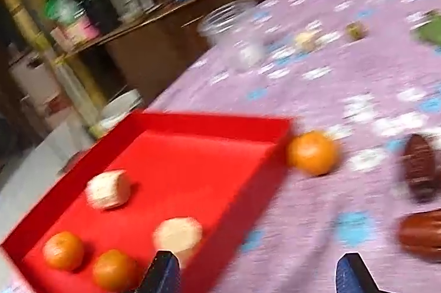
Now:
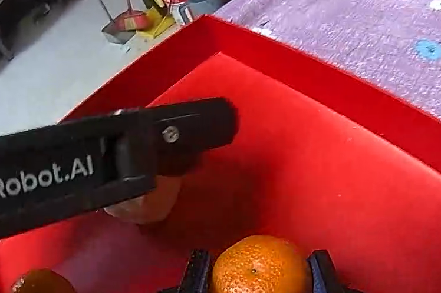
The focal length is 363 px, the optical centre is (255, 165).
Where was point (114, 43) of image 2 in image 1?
hidden
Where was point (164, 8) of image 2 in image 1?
hidden
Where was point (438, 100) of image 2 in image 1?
hidden
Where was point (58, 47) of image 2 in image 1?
[21, 195]
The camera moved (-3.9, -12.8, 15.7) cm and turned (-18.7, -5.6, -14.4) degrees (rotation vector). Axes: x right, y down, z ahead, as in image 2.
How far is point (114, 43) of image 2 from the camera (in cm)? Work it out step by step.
Same point in image 1: hidden, so can't triangulate
Depth by eye ~ 206.7 cm
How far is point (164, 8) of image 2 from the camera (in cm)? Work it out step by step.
Same point in image 1: hidden, so can't triangulate
Depth by eye ~ 186.8 cm
